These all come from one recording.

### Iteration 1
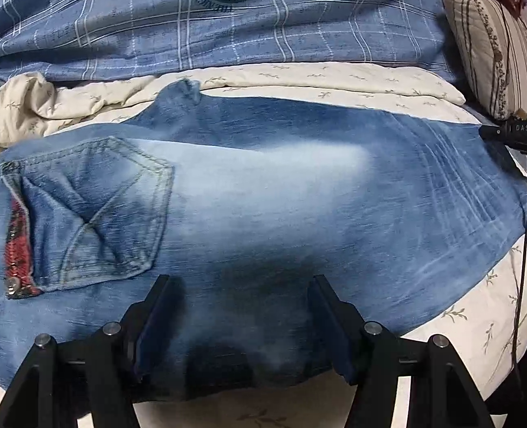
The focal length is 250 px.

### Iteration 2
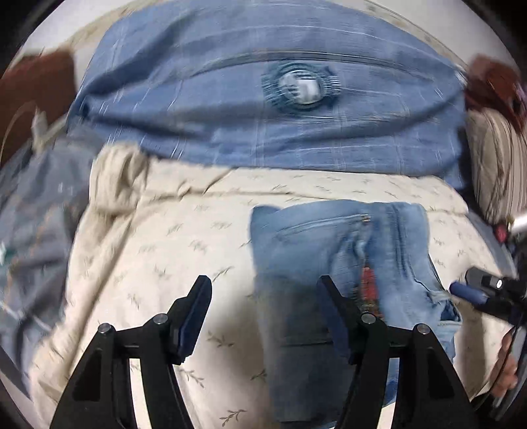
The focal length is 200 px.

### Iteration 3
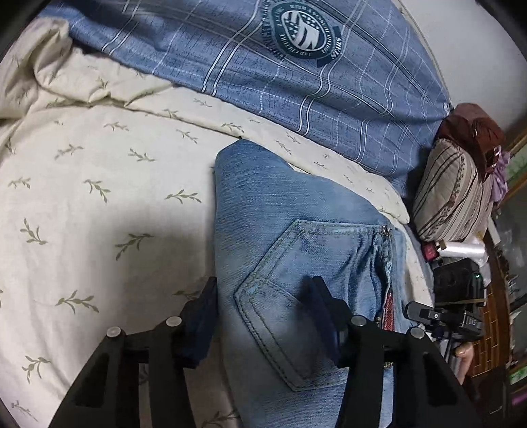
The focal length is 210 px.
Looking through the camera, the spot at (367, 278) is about 12.8 centimeters away.
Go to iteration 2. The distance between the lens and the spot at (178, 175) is 32.6 centimeters.
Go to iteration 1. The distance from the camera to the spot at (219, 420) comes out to 8.7 centimeters.
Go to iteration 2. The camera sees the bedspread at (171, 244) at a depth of 24.5 centimeters.
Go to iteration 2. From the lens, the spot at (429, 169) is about 37.2 centimeters away.
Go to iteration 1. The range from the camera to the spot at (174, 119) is 18.2 centimeters.
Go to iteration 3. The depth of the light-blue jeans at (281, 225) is 12.6 centimeters.
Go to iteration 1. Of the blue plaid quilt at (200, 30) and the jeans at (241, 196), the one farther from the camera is the blue plaid quilt.
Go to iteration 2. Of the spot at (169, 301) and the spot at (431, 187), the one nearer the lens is the spot at (169, 301).
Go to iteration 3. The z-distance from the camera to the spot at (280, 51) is 24.0 centimeters.
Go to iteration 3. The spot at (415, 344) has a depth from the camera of 5.1 centimeters.
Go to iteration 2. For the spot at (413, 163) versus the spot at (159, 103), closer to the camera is the spot at (159, 103).
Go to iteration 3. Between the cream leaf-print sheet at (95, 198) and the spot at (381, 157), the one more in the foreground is the cream leaf-print sheet at (95, 198).
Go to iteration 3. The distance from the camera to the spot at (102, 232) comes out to 10.0 centimeters.
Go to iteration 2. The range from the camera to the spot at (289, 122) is 34.7 centimeters.
